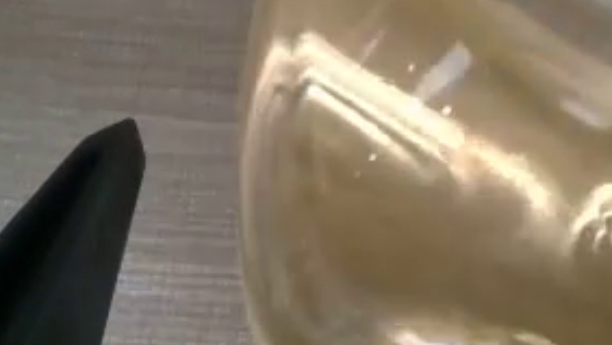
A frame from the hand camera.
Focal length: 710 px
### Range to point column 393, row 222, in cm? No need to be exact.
18 cm.

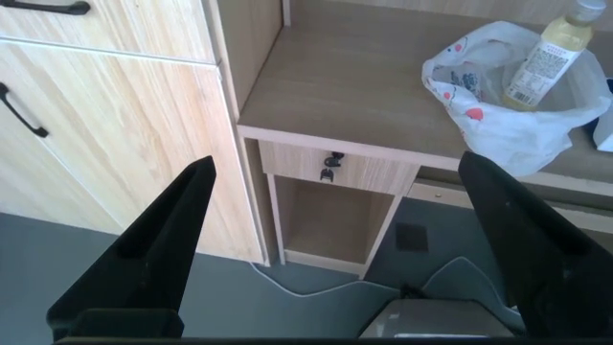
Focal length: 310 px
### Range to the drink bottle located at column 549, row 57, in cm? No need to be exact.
48 cm.

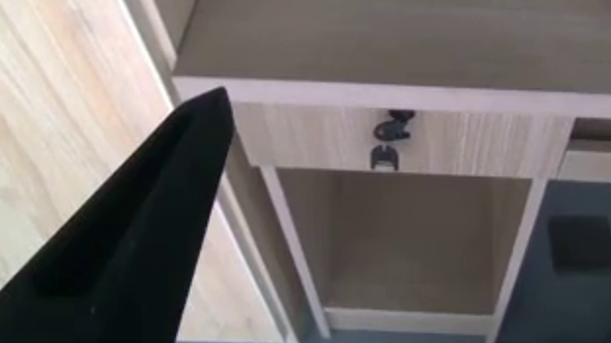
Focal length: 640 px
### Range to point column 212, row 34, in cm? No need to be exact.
53 cm.

